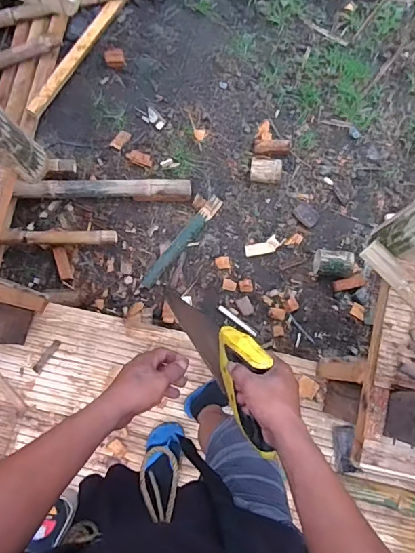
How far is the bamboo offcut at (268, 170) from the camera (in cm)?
177.8
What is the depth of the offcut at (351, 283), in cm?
166.8
